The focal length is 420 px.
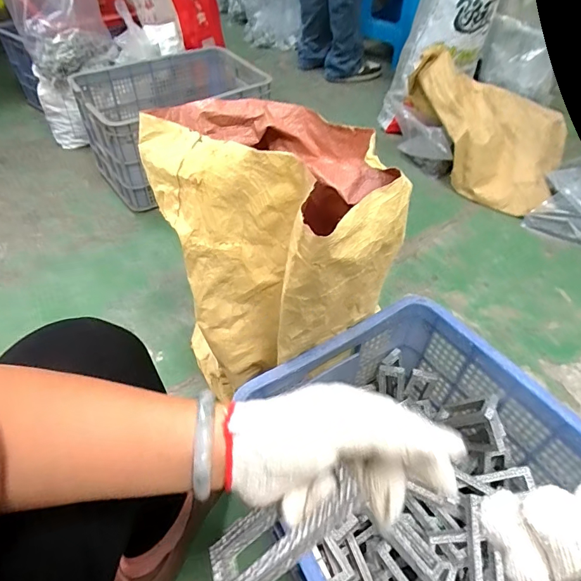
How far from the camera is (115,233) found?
121.4 cm

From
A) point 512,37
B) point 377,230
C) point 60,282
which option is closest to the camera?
point 377,230

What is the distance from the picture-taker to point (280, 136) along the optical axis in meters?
0.620

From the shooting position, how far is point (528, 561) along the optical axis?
0.682 feet

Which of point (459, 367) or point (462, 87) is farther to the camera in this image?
point (462, 87)

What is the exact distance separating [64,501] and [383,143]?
5.218 ft

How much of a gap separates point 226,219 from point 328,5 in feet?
5.762

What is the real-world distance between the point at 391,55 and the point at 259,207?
193.0cm

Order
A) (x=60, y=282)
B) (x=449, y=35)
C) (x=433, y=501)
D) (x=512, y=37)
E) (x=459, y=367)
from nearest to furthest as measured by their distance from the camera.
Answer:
1. (x=433, y=501)
2. (x=459, y=367)
3. (x=60, y=282)
4. (x=449, y=35)
5. (x=512, y=37)

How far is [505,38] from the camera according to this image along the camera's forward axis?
72.00 inches

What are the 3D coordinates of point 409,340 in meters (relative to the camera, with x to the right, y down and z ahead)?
(0.204, 0.085, 0.715)

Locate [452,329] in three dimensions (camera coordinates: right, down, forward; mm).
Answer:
(238, 57, 615)

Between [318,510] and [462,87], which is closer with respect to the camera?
[318,510]

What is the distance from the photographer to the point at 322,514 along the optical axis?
0.815 feet

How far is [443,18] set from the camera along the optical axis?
1406 millimetres

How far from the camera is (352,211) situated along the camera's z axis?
39.2 cm

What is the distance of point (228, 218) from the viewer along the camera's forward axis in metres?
0.520

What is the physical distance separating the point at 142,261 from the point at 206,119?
0.652 metres

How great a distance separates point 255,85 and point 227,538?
1271mm

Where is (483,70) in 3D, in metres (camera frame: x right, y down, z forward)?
(0.826, -0.943, 1.786)

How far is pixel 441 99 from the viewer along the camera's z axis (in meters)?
1.292

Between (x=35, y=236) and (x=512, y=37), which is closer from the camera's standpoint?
(x=35, y=236)

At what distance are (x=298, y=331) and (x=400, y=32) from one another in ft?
7.716
